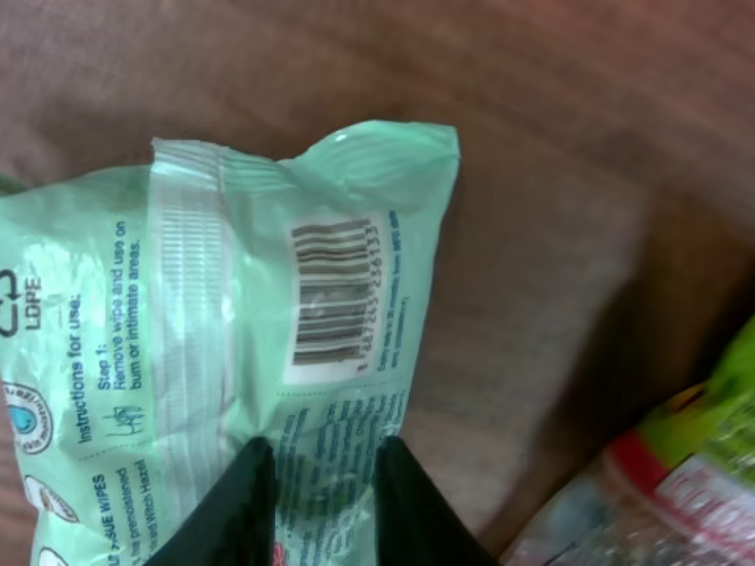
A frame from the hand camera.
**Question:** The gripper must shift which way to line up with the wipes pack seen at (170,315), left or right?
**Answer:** The answer is left.

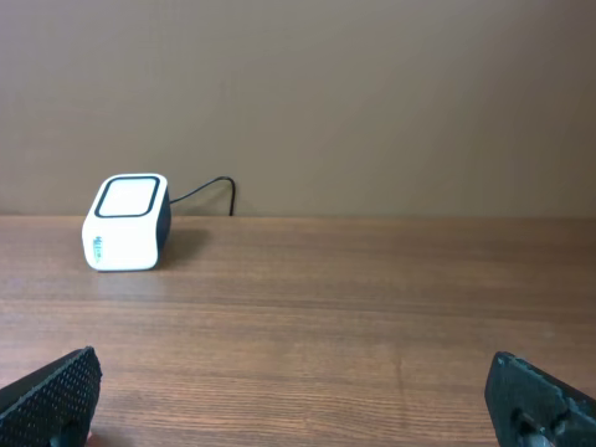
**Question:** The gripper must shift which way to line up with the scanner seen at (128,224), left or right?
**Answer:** The answer is left.

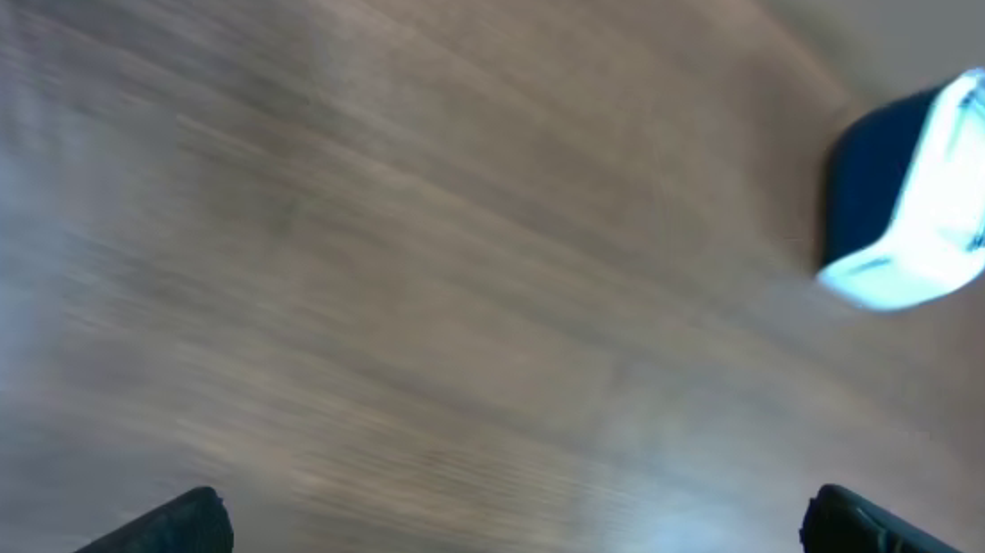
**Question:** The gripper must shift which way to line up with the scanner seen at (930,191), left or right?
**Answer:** The answer is right.

